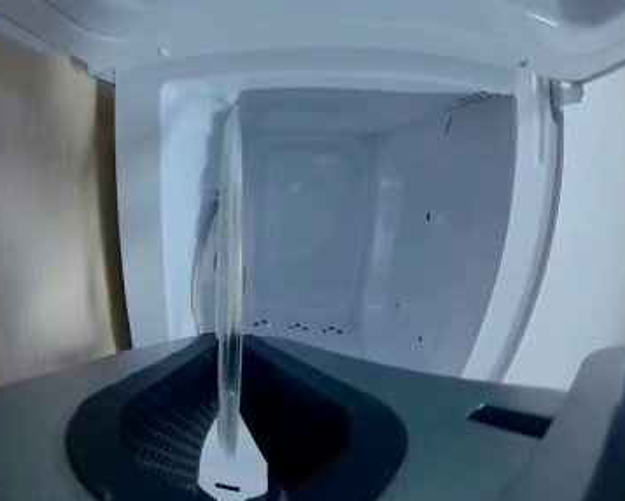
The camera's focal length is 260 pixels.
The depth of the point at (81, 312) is 11.4 centimetres.
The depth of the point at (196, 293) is 21.1 centimetres.
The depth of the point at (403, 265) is 31.3 centimetres.
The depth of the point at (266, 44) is 8.4 centimetres.
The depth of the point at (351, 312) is 42.8 centimetres.
